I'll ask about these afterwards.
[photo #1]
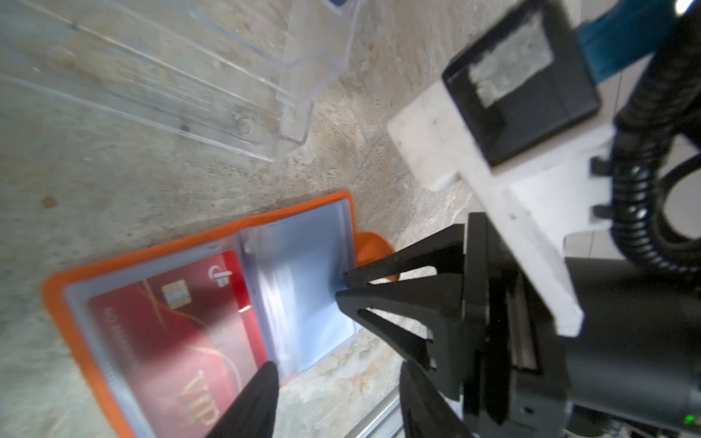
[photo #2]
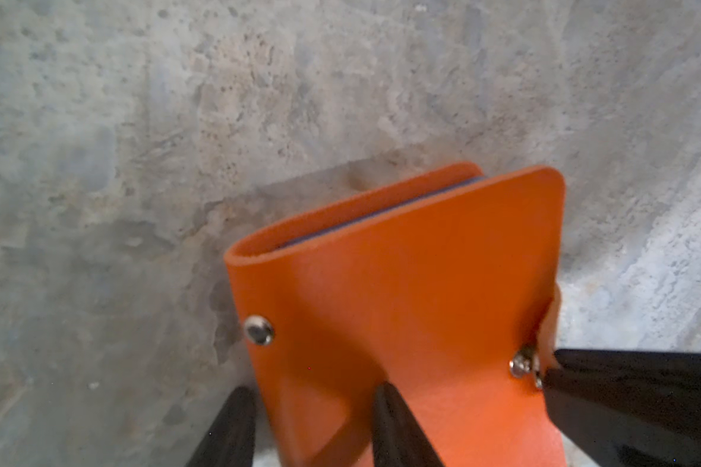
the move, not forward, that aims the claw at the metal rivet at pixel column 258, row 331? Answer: 1.0 centimetres left and 2.6 centimetres up.
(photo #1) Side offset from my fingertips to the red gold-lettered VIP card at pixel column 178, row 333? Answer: Something like 7.6 centimetres left.
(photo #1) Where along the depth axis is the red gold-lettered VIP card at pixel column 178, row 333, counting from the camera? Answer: About 11.9 centimetres from the camera.
